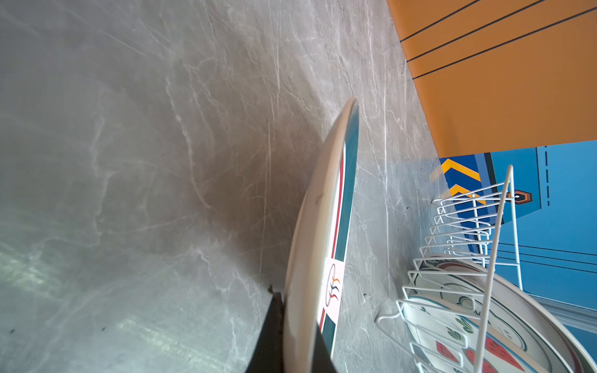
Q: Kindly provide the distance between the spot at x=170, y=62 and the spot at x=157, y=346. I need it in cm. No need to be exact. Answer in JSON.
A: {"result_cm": 17}
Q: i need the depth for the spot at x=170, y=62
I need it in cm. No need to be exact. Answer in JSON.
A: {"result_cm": 13}
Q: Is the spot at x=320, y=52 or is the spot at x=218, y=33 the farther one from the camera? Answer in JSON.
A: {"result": "spot at x=320, y=52"}
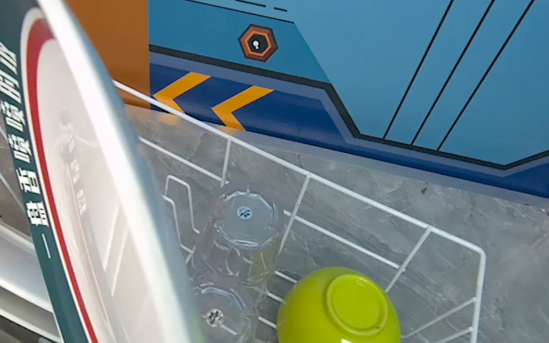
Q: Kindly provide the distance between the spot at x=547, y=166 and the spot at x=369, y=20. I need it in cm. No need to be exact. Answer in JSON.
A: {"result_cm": 31}
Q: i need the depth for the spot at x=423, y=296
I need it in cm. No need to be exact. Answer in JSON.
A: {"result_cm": 50}
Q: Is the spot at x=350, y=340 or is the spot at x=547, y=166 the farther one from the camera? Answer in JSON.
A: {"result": "spot at x=547, y=166"}
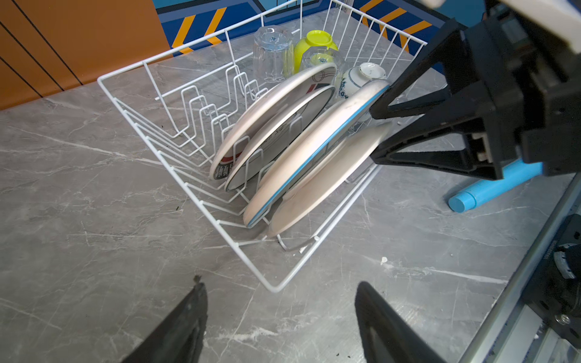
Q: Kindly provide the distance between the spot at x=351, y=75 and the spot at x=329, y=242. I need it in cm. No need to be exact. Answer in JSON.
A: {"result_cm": 28}
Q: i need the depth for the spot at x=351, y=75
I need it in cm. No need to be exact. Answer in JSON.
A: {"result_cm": 37}
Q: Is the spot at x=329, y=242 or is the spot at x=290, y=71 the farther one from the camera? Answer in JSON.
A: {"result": "spot at x=290, y=71"}
